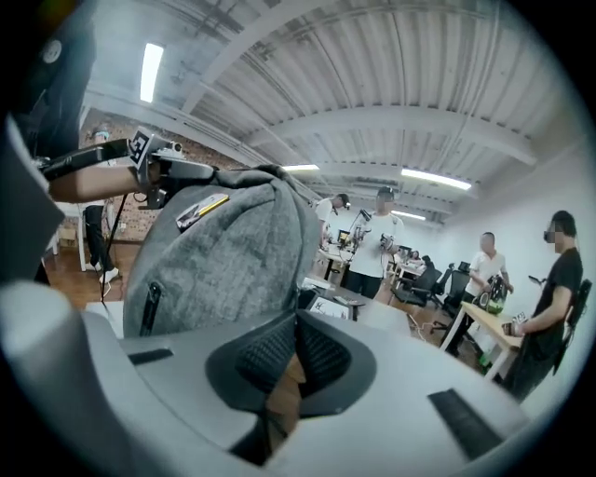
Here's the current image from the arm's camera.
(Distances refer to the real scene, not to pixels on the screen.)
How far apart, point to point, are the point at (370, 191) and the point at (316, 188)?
roughly 1.96 m
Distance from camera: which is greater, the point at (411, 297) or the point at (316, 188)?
My answer is the point at (316, 188).
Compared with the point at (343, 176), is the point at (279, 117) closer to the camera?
Yes.
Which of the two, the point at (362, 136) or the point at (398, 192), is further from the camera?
I'd go with the point at (398, 192).
